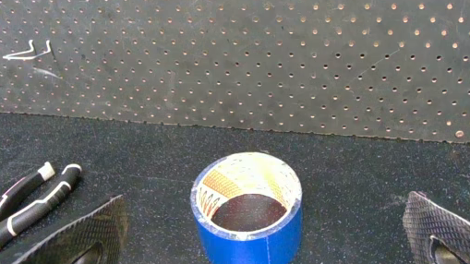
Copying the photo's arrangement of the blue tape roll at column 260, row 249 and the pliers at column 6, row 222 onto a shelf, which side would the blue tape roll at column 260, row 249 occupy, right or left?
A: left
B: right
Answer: B: right
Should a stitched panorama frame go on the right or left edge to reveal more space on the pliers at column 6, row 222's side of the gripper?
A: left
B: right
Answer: A: left
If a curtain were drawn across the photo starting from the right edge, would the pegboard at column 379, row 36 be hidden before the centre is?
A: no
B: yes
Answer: B: yes
